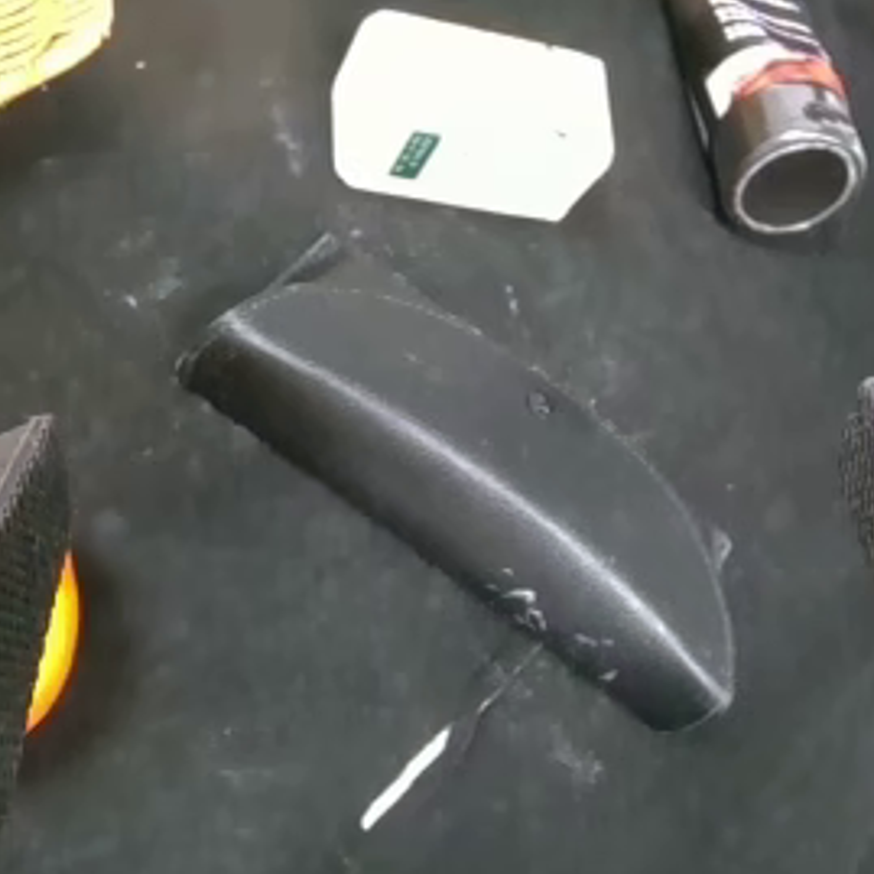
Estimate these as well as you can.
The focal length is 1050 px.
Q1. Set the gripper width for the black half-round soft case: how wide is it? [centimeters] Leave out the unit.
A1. 6.2

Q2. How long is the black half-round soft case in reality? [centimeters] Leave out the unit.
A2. 16.5

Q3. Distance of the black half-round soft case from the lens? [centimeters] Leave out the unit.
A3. 28.1

